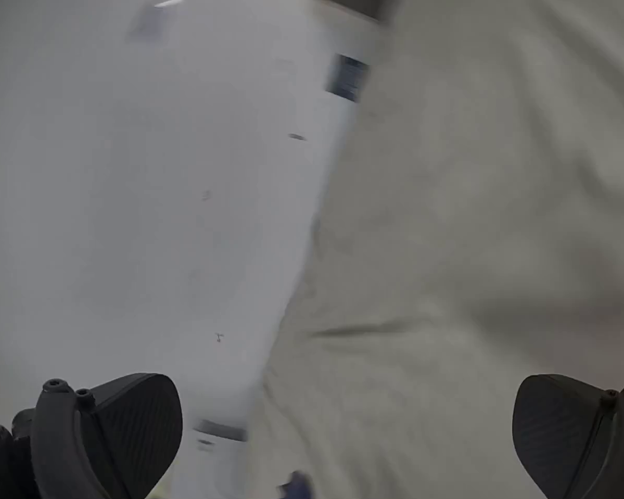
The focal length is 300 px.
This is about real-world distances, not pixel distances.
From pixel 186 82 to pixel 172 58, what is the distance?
136 millimetres

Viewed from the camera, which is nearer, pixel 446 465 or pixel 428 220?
pixel 446 465

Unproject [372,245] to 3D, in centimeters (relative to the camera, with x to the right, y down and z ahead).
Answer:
(11.0, -0.7, 53.3)

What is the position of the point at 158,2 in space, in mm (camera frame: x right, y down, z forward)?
(-717, -1052, 883)

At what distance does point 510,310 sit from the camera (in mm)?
215

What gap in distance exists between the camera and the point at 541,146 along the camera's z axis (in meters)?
0.204

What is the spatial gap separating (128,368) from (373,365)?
154.8 centimetres

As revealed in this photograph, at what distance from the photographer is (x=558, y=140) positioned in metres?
0.184

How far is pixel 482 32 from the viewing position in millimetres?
287

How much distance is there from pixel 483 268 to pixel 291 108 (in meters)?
1.052

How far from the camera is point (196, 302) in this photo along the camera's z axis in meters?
1.290

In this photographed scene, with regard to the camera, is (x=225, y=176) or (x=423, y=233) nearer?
(x=423, y=233)

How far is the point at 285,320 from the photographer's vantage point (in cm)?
116.6

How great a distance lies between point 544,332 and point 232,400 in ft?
5.367

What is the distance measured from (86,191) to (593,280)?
1575mm

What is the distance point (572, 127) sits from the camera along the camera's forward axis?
167 millimetres

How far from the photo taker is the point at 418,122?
453 millimetres

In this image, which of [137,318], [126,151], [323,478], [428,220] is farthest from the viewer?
[137,318]

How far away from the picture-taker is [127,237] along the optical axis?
1170 millimetres

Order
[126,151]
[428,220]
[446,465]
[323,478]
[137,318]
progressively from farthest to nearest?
[137,318] > [126,151] > [323,478] > [428,220] > [446,465]

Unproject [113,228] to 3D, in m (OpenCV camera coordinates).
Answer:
(-0.897, -0.079, 1.152)

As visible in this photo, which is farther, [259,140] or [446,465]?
[259,140]

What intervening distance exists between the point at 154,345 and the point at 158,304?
247 millimetres
